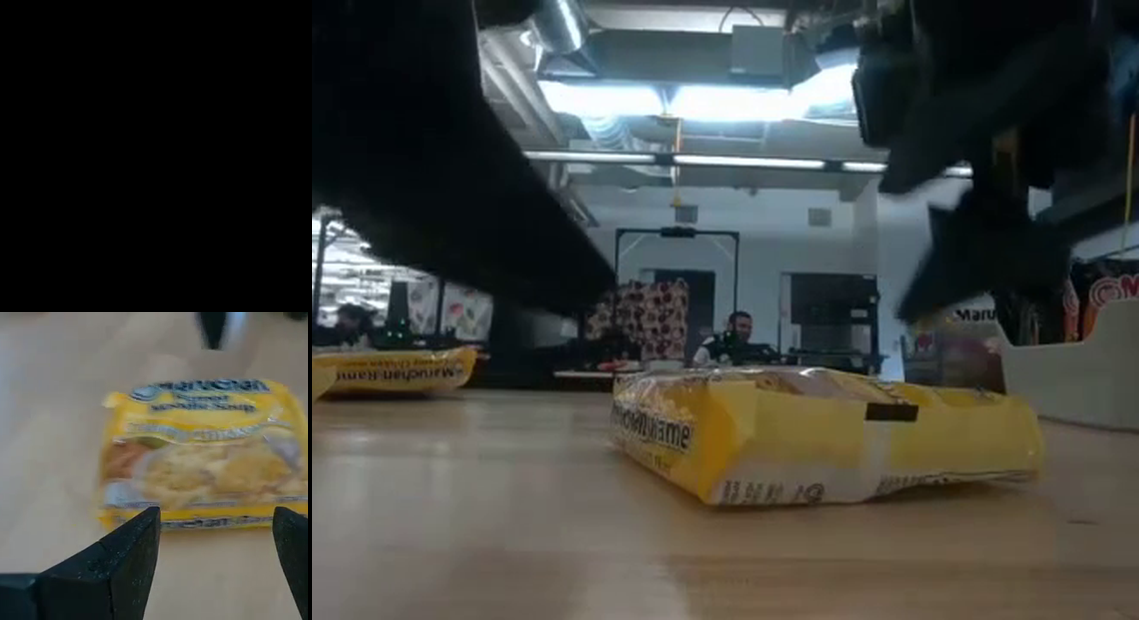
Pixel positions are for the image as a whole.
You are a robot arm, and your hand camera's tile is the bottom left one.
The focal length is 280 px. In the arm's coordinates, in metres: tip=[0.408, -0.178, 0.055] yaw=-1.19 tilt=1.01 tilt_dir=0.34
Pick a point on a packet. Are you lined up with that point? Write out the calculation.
Packet: pixel (213, 453)
Where the gripper would land if it went straight down: (201, 568)
Gap right in the image ≈ 0.005 m
Gap up in the image ≈ 0.054 m
Image right, in the arm's axes = (cos(yaw), sin(yaw)) = (cos(-1.19), sin(-1.19)) = (0.372, -0.928)
Image up, in the arm's axes = (-sin(yaw), cos(yaw)) = (0.928, 0.372)
Move = gap right × image right + gap up × image up = 0.005 × (0.372, -0.928) + 0.054 × (0.928, 0.372) = (0.052, 0.015) m
Goal = tip + move = (0.408, -0.178) + (0.052, 0.015) = (0.460, -0.163) m
Distance to move = √(0.052² + 0.015²) = 0.054 m
Lined up (within 0.02 m)? 0.054 ≥ 0.02, so no
